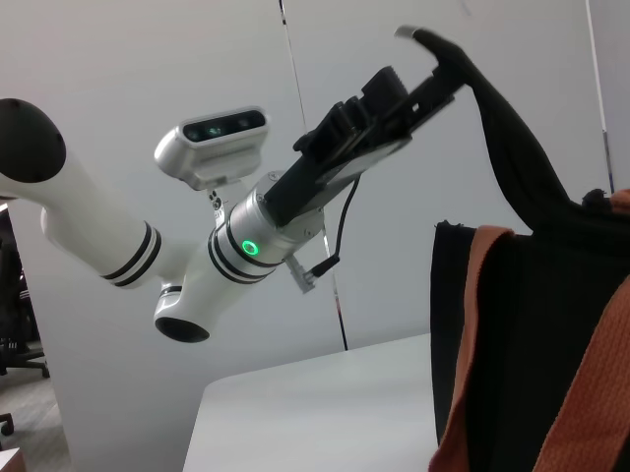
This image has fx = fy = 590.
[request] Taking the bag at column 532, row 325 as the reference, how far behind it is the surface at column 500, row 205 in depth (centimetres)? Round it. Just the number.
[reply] 53
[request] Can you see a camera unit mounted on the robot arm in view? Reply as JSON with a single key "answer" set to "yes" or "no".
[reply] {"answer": "yes"}
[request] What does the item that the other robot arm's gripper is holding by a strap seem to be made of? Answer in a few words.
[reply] Woven fabric
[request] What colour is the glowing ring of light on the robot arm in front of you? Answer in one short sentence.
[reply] The glowing ring is green.
